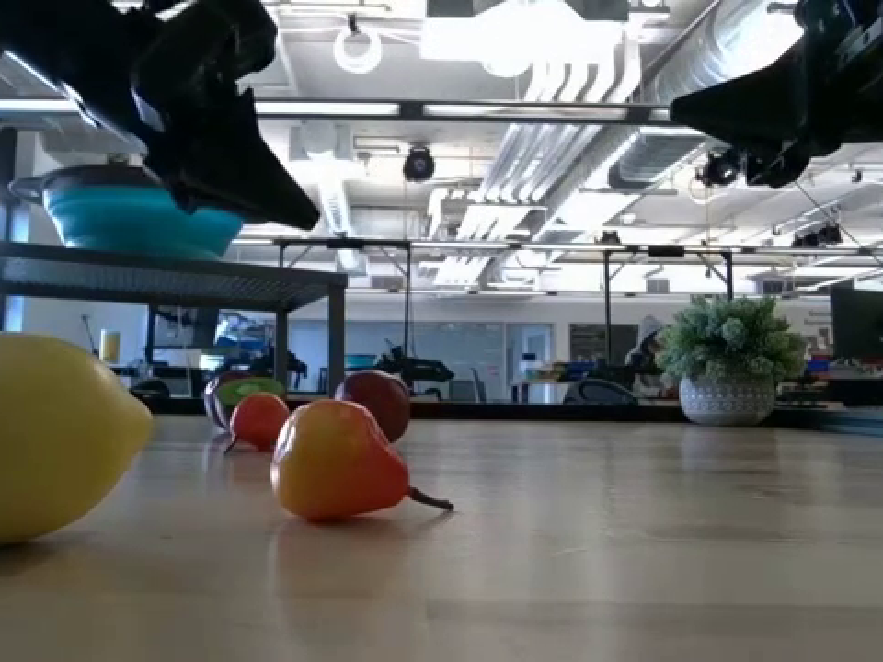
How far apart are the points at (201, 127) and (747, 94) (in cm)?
33.5
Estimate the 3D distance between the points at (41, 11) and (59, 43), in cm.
1.7
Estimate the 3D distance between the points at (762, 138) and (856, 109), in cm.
4.9
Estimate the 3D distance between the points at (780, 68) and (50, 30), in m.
0.421
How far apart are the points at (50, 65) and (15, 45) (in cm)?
2.1
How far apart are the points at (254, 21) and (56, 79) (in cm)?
11.3
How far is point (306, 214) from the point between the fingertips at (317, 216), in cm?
1.1
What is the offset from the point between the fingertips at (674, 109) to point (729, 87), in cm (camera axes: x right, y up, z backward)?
2.6, 0.7, 1.8
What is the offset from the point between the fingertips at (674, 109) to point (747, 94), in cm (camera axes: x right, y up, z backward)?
3.6, 0.1, 2.2
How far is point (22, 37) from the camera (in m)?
0.314
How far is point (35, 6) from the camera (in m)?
0.307
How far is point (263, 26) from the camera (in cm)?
34.5
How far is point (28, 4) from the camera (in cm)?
30.7
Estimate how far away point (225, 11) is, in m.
0.262
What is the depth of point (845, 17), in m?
0.371
